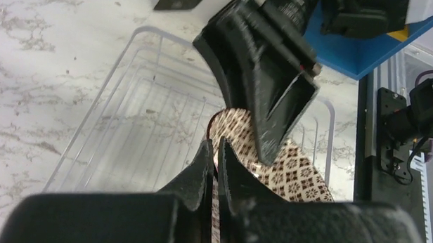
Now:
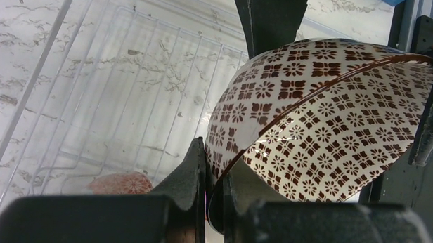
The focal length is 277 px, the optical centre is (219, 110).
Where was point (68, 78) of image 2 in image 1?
[98, 130]
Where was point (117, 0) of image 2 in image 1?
[140, 73]
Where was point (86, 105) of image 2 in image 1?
[109, 153]
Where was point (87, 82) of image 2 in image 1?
[112, 134]
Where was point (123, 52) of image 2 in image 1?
[142, 111]
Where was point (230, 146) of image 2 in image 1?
moved
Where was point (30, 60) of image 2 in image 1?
[68, 115]
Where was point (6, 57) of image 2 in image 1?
[50, 113]
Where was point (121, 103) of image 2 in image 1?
[139, 152]
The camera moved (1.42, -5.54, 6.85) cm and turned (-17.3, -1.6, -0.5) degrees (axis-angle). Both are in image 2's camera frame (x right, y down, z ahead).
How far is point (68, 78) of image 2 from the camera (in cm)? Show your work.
In image 1: (98, 130)
Lens distortion: small
With the camera's turn undone = (98, 130) rotated by (17.3, 1.6, 0.5) degrees = (104, 44)
Disparity in x = 104 − 68 = 36 px
Pixels from centre = 104 − 219 = -115 px
Depth = (focal length × move right − pixels from centre × move ahead) / disparity = (277 × 1.42 − (-115) × 6.85) / 36 = (393.34 − (-787.75)) / 36 = 1181.09 / 36 = 32.8 cm
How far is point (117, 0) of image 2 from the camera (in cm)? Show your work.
In image 1: (140, 73)
Lens distortion: small
With the camera's turn undone = (140, 73) rotated by (17.3, 1.6, 0.5) degrees = (142, -19)
Disparity in x = 142 − 117 = 25 px
Pixels from centre = 142 − 219 = -77 px
Depth = (focal length × move right − pixels from centre × move ahead) / disparity = (277 × 1.42 − (-77) × 6.85) / 25 = (393.34 − (-527.45)) / 25 = 920.79 / 25 = 36.8 cm
